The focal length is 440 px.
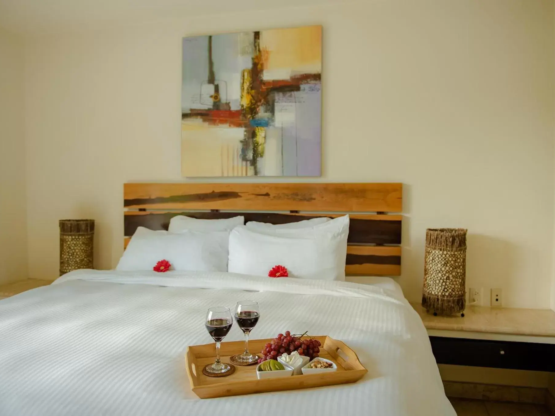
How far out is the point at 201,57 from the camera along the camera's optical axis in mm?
3117

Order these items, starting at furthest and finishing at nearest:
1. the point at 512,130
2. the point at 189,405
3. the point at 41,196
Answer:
the point at 41,196 → the point at 512,130 → the point at 189,405

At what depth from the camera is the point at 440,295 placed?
8.21ft

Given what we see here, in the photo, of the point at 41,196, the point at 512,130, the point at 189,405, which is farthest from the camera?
the point at 41,196

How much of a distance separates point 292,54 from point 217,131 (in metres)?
0.73

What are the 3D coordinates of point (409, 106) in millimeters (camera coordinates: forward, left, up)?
(2830, -844, 653)

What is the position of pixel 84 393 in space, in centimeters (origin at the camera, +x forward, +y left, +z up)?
(119, 52, -50)

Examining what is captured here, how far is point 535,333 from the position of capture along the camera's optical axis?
7.49 ft

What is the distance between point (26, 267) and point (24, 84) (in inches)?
57.7

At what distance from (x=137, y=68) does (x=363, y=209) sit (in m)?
1.96

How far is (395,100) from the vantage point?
2.85 m

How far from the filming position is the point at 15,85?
343 cm

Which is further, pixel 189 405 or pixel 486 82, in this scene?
pixel 486 82

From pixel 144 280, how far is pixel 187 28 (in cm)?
184

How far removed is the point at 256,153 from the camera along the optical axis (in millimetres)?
3036

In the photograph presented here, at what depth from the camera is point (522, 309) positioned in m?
2.66

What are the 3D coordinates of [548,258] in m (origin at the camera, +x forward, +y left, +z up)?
(2.64, -1.62, -0.30)

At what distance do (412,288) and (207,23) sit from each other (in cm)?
232

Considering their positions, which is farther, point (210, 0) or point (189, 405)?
point (210, 0)

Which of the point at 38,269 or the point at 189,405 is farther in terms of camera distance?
the point at 38,269

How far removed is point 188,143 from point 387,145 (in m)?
1.38

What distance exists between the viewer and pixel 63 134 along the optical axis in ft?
11.3

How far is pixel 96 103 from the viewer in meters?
3.36
